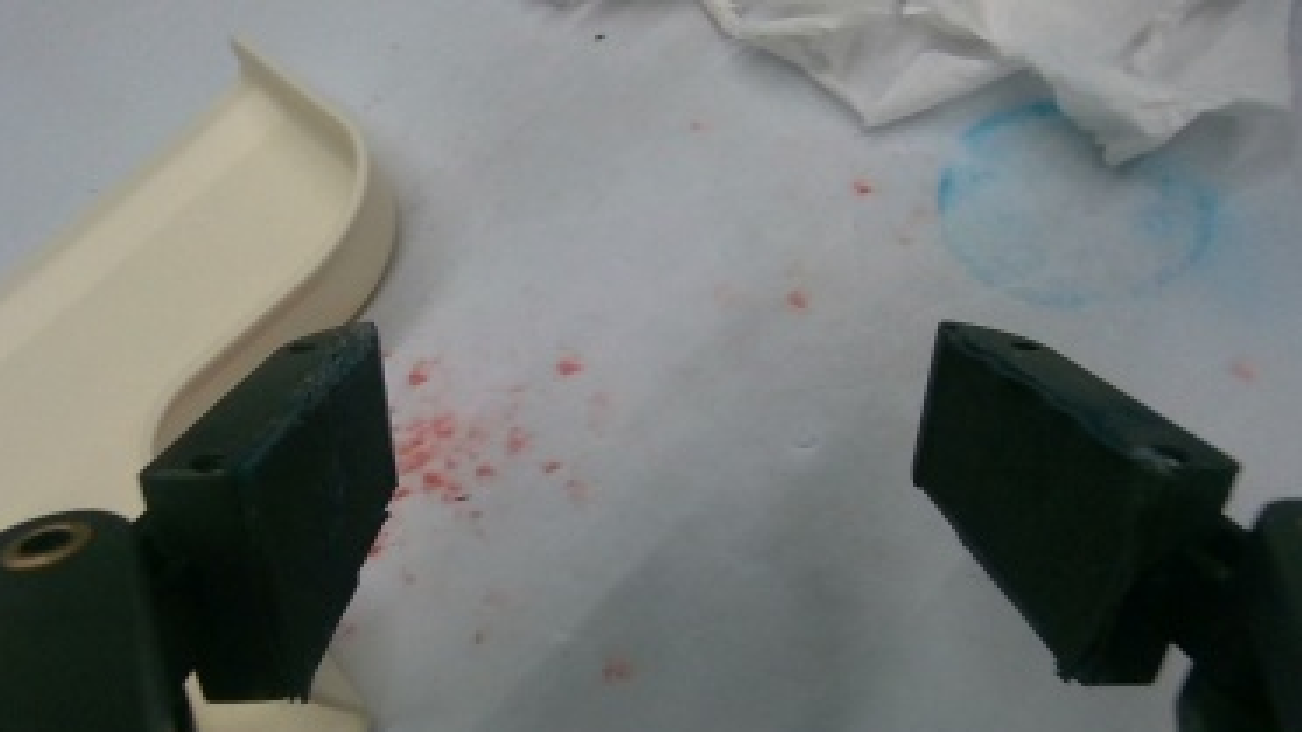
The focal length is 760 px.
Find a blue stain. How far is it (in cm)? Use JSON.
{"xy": [1072, 232], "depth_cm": 13.7}
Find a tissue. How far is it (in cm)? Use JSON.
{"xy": [1149, 61], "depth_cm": 15.0}
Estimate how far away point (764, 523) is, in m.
0.13
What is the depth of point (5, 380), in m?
0.19
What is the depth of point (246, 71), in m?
0.20
